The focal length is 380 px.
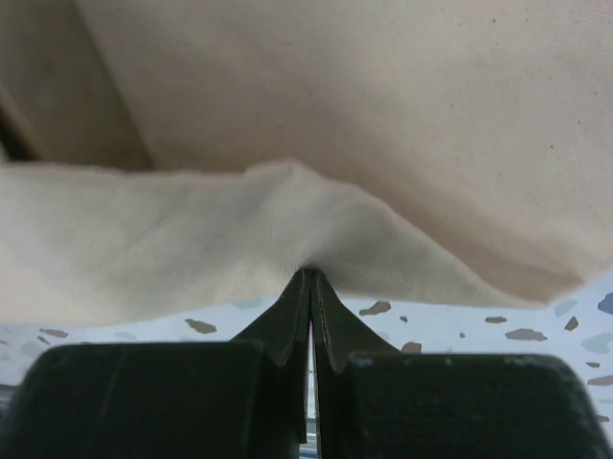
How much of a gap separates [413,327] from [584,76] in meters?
0.141

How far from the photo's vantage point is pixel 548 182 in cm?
12.4

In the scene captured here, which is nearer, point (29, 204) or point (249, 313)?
point (29, 204)

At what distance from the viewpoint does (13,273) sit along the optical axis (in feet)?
0.382

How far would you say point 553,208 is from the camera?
5.16 inches

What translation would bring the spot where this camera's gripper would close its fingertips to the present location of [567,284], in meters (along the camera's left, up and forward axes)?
(-0.104, -0.002, 0.001)

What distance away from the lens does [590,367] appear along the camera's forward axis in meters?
0.213

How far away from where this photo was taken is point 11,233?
0.335 ft

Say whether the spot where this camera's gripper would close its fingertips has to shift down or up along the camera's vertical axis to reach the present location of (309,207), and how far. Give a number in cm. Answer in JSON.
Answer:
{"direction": "up", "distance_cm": 2.7}

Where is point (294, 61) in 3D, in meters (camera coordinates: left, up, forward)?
(0.006, 0.051, 0.110)

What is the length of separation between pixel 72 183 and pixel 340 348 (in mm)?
76

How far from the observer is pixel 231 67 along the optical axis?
0.114 metres

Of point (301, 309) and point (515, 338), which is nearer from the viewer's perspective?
point (301, 309)

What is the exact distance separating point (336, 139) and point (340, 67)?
0.078ft

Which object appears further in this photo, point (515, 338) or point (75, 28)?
point (515, 338)

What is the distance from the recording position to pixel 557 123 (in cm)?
11.0

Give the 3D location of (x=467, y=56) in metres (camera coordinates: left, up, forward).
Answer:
(-0.041, 0.048, 0.101)

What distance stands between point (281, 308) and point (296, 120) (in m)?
0.061

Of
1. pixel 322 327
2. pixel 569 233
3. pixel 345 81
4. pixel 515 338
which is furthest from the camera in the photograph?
pixel 515 338

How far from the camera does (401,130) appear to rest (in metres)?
0.119

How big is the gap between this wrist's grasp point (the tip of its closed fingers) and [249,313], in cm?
7.9

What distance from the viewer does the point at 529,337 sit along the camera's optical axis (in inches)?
7.80

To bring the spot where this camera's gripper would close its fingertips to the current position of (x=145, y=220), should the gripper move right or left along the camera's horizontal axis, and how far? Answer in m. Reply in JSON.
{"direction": "left", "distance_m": 0.045}

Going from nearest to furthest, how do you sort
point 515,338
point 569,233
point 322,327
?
point 322,327 → point 569,233 → point 515,338

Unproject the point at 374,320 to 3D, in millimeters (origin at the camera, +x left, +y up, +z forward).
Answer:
(-33, -47, 205)
